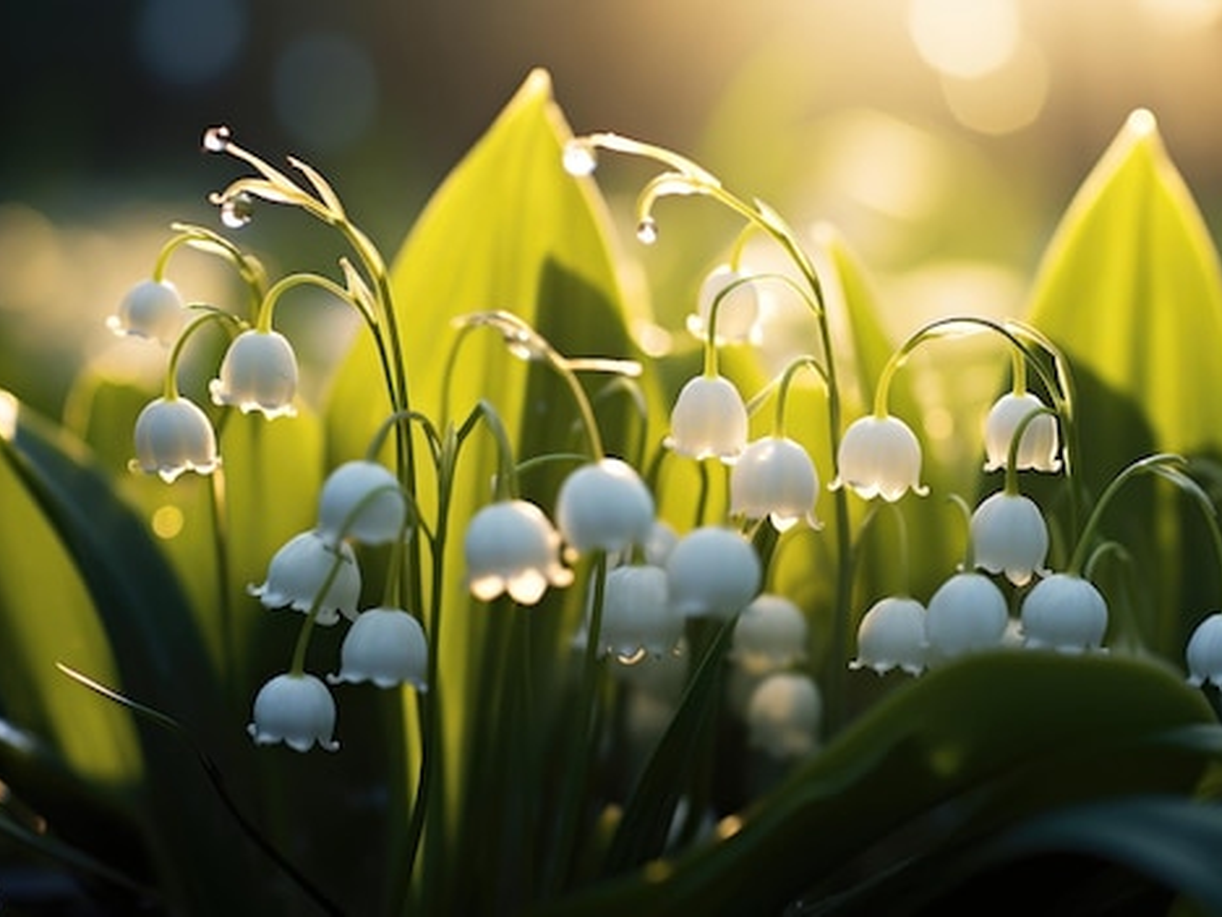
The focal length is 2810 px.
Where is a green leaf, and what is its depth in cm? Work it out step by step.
Pixel: (1150, 361)
Endpoints: (1124, 126), (1181, 649)
Size in the image = √((1181 - 1124)² + (649 - 126)²) = 526 px
Actual size ≈ 4.9 cm
Distance from the camera = focal length × actual size / size in the image = 2810 × 4.9 / 526 = 26.2 cm
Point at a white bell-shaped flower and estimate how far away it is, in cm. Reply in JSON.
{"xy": [312, 578], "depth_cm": 21.8}
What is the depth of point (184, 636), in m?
0.243
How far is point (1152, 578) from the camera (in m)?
0.256
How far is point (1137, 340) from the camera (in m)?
0.260
